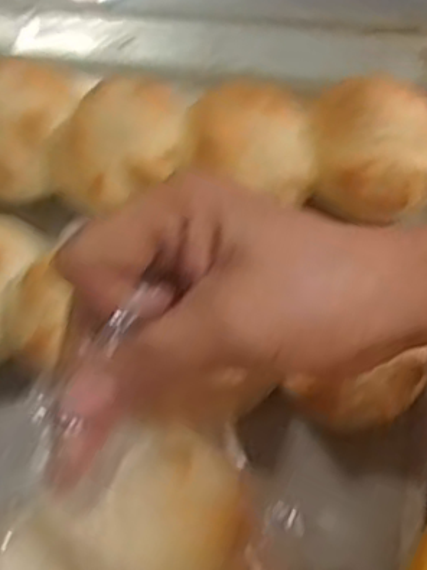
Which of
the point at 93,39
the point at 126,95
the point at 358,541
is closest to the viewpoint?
the point at 358,541

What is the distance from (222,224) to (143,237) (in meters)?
0.024

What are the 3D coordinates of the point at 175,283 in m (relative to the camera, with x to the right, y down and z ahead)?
(-0.012, -0.001, 0.266)

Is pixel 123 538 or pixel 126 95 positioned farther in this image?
pixel 126 95

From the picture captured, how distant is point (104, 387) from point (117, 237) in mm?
45

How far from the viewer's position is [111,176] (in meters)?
0.453

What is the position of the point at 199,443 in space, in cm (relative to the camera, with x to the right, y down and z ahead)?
(-0.4, 5.5, 30.7)

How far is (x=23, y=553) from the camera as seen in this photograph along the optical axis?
11.17 inches

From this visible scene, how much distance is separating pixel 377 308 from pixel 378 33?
0.303m

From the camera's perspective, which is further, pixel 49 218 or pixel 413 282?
pixel 49 218

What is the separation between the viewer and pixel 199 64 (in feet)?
1.686

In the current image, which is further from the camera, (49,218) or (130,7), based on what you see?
(130,7)

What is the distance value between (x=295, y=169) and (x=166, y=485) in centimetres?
20.9

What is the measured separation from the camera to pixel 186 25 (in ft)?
1.748

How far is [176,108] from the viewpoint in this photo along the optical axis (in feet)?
1.544

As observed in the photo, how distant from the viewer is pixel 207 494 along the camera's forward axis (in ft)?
0.969

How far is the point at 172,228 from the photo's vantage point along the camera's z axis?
0.841 feet

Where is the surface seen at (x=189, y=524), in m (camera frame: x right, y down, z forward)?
(-0.007, 0.077, 0.288)

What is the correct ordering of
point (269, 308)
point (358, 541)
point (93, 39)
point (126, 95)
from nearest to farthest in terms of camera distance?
point (269, 308) → point (358, 541) → point (126, 95) → point (93, 39)

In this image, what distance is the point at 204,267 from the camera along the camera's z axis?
257 millimetres

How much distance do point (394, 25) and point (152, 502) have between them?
349mm

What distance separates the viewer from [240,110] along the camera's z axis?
450 millimetres

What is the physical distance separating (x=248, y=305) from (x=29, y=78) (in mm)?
309
